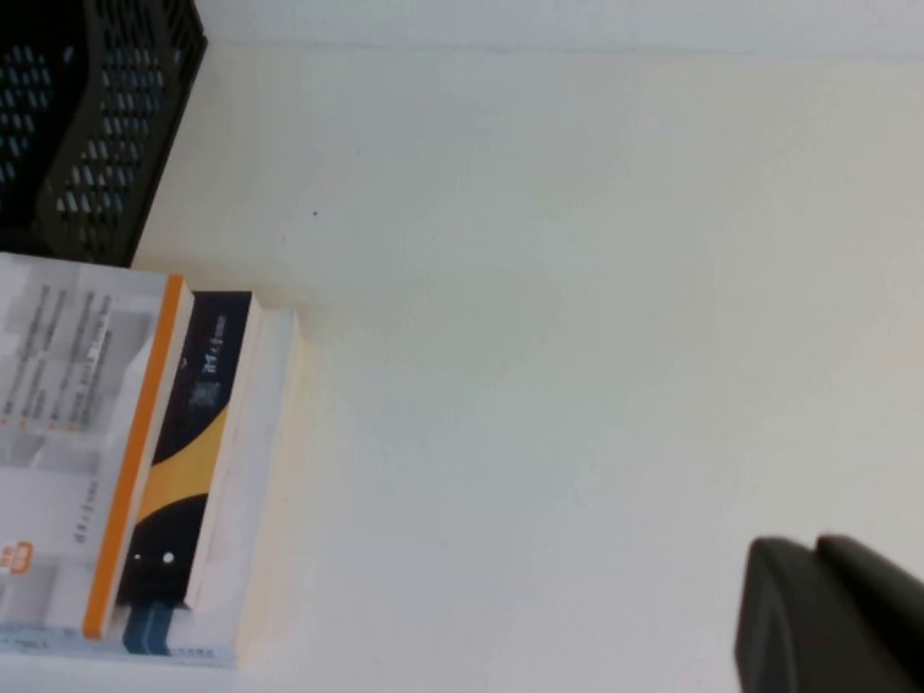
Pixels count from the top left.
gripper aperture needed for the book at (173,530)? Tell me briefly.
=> About 4 cm, judging by the image.
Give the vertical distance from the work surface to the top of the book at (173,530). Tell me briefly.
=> Its top is 5 cm up.
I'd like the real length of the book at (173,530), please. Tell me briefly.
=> I make the book at (173,530) about 17 cm.
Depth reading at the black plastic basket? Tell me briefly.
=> It's about 50 cm away.
